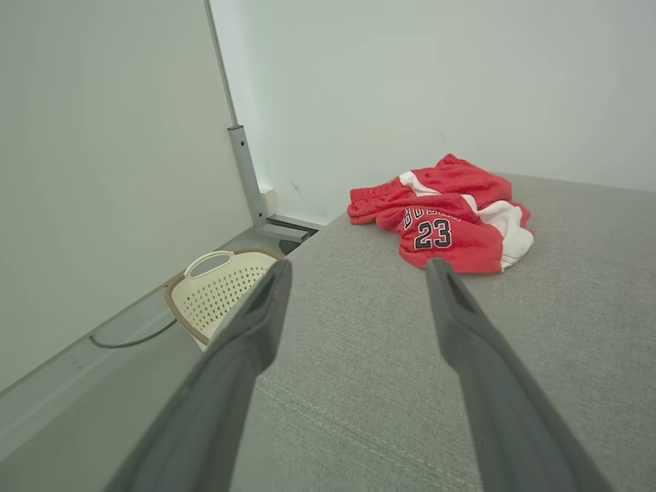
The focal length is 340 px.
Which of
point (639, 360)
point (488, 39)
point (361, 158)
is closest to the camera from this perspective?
point (639, 360)

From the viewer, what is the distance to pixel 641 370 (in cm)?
19.6

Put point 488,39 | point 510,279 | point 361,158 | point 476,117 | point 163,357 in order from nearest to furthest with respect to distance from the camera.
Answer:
point 510,279, point 488,39, point 476,117, point 163,357, point 361,158

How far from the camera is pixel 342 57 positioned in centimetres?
75.5

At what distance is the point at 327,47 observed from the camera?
766 millimetres

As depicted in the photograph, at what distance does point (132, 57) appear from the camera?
2.230 feet

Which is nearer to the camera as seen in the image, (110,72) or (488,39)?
(488,39)

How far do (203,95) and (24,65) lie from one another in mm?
329

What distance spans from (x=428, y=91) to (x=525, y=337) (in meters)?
0.597

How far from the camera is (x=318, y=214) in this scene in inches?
39.46

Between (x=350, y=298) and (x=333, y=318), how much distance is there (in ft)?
0.091

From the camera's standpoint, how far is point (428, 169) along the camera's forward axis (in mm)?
431

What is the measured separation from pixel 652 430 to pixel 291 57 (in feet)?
3.004

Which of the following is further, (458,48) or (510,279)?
(458,48)

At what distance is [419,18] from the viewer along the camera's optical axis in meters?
0.634

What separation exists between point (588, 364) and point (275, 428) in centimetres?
22.1

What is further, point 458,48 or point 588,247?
point 458,48

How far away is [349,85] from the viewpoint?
775 millimetres

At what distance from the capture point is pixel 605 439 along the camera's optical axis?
0.555 feet

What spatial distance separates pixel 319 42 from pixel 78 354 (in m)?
0.876

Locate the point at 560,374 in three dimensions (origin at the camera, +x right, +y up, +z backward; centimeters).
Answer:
(16.1, -8.9, -20.8)

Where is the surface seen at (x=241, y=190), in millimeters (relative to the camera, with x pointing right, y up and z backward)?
(-237, 152, -944)

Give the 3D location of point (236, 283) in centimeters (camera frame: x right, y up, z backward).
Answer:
(-21.1, -8.7, -77.9)
